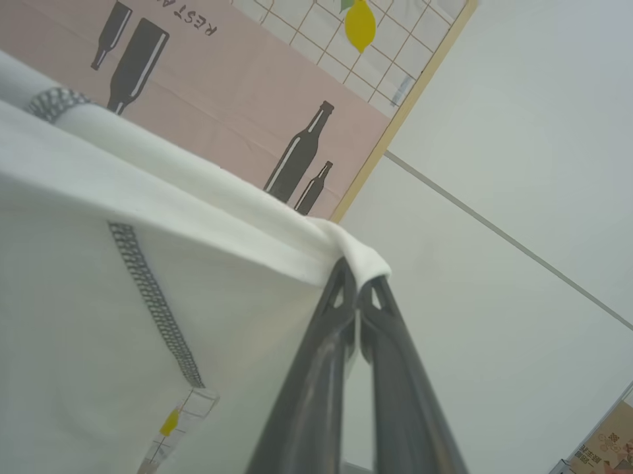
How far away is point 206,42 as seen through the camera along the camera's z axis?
0.51 metres

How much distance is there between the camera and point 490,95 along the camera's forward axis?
70.5cm

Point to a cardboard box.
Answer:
[617, 440]

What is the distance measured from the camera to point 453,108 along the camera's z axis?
700 mm

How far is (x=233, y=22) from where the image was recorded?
1.658 ft

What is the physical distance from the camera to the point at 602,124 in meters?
0.70

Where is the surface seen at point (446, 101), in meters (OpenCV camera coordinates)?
(0.285, -0.300, 0.693)

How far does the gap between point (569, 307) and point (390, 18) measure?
35.85 inches

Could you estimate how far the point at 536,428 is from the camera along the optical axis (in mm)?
950

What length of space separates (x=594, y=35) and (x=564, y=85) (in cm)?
11.8

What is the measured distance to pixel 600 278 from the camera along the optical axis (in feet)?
2.83

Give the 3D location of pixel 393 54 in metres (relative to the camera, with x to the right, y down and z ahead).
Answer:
(0.110, -0.262, 0.455)

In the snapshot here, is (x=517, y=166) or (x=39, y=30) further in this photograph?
(x=517, y=166)

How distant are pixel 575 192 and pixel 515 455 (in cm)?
83.7

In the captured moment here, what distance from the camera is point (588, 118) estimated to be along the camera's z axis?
2.328 feet

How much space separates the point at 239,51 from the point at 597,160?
873 millimetres

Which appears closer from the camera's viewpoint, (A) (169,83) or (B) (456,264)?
(A) (169,83)
